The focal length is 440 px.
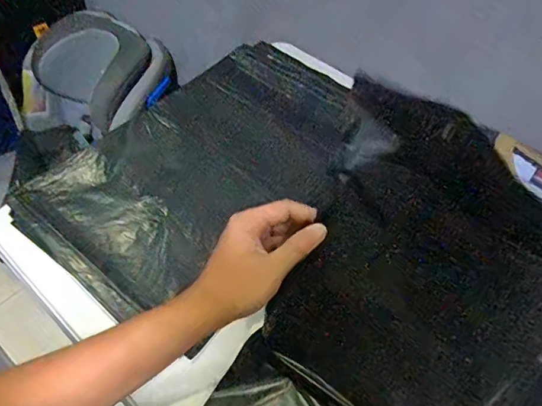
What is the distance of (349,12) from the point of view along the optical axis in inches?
24.48

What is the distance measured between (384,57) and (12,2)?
0.88 meters

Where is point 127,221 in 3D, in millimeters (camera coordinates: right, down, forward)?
(-181, 23, 548)

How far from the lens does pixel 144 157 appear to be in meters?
0.60

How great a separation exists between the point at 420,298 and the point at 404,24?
0.38 metres

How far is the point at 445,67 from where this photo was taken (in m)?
0.64

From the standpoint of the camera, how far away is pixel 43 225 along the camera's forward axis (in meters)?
0.53

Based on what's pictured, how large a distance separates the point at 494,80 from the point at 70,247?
0.61 m

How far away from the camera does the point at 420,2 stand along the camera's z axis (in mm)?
599

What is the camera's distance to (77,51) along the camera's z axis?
120.0 centimetres

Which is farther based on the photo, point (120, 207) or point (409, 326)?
point (120, 207)

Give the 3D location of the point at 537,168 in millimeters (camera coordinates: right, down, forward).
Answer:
(337, -43, 575)

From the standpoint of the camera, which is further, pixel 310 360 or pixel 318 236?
pixel 310 360

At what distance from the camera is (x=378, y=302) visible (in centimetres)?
46.1

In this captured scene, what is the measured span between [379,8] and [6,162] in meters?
1.17

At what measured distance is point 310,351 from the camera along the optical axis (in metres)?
0.46

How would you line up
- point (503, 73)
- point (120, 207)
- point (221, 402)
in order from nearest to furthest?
1. point (221, 402)
2. point (120, 207)
3. point (503, 73)

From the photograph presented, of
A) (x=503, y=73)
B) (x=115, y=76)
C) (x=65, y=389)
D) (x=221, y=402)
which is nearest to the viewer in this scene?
(x=65, y=389)

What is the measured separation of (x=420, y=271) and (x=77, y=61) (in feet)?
3.73

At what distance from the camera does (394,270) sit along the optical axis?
461 millimetres

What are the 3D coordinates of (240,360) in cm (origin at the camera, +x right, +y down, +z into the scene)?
(-3.2, 16.6, 46.5)

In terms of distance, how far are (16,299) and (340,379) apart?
1.14m

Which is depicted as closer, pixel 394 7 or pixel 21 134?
pixel 394 7
